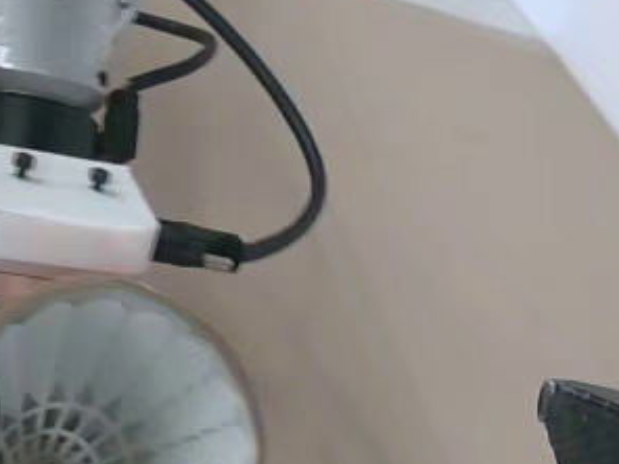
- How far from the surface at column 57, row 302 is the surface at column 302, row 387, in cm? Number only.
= 20
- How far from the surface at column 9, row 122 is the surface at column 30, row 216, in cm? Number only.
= 5
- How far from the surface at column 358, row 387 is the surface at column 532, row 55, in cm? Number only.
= 53
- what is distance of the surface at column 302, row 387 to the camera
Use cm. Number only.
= 38
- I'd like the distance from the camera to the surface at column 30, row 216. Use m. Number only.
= 0.19
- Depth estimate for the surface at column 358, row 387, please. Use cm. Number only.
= 40
